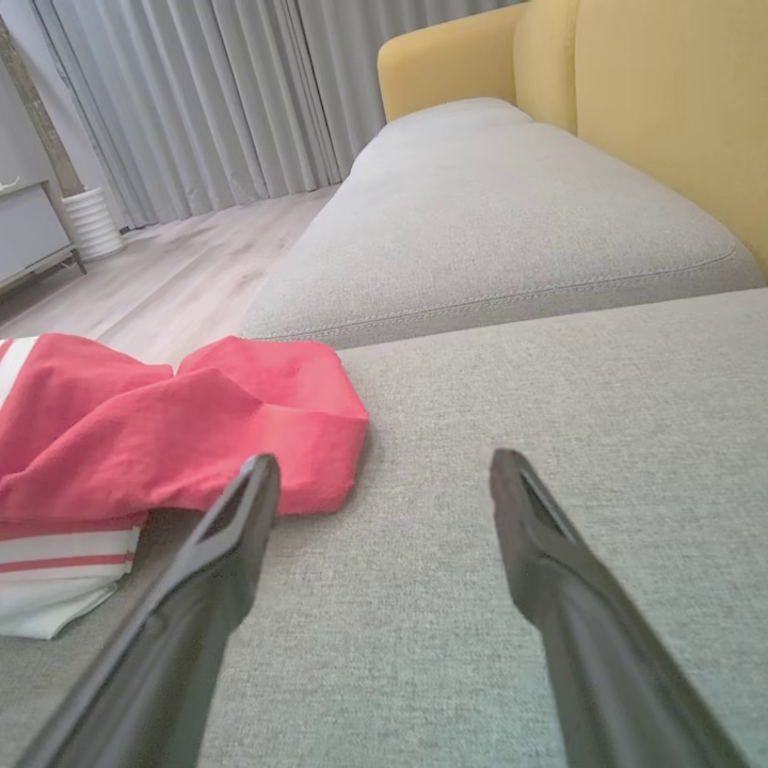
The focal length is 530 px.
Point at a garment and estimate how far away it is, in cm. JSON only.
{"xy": [47, 438], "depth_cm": 20.3}
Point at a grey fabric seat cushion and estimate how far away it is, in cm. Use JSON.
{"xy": [488, 225], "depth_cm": 59.1}
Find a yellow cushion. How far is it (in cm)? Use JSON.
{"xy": [549, 38], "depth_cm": 139.9}
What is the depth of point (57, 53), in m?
3.127
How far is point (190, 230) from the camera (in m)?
3.109
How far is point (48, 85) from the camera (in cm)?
302.7
